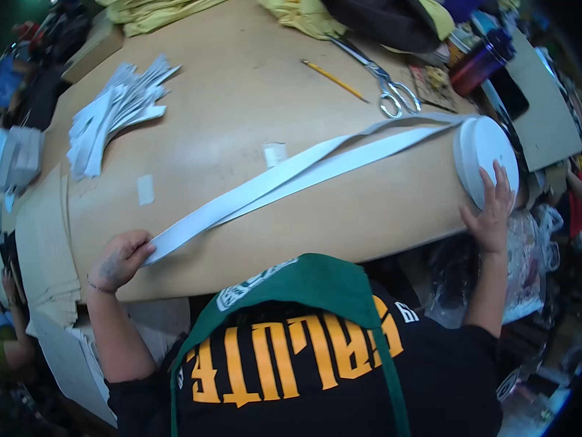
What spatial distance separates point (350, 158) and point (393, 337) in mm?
269

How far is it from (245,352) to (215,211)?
0.703ft

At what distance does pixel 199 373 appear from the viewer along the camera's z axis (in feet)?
0.484

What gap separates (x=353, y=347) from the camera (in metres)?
0.164

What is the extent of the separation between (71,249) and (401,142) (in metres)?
0.729

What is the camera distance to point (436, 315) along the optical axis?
1.644 feet

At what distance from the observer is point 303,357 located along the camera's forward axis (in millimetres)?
164

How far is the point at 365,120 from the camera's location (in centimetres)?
35.2

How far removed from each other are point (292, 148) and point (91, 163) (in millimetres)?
419

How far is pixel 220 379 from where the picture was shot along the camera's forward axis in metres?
0.144

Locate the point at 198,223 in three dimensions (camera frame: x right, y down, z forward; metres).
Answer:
(-0.136, 0.007, 0.312)

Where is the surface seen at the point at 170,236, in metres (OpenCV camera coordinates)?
(-0.174, 0.026, 0.291)

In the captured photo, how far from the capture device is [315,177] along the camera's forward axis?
1.112ft

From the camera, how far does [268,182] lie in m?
0.335

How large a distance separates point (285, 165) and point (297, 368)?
27.8cm

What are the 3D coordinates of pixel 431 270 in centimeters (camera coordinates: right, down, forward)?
(40.5, 14.3, 53.6)

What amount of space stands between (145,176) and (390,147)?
17.14 inches

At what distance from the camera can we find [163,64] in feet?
1.064
